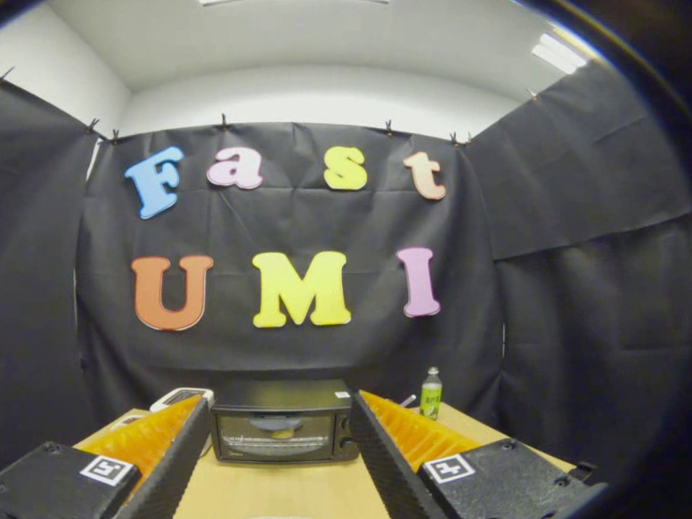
Q1. Which is further into the scene, pixel 360,357 or pixel 435,211?
A1. The farther one is pixel 435,211.

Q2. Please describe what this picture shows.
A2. The picture shows a gripper with orange fingers facing a black toaster oven and a green bottle on a light wooden table, in front of black curtains bearing colourful letters that spell "Fast UMI".

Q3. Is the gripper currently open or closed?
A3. The gripper is open.

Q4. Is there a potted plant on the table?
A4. No, there is not.

Q5. So how far away from us is pixel 453,108 in this picture? Answer in centimeters.
A5. About 179.1 cm from the camera.

Q6. Work out how much farther the toaster oven seen at 281,421 lies from the camera than the wooden worktop seen at 284,495 does. Answer in centimeters.
A6. 13.5 cm.

Q7. How much deeper does pixel 437,304 sit in the image than the small green bottle seen at 431,393? Answer in centimeters.
A7. The gap is 40.4 cm.

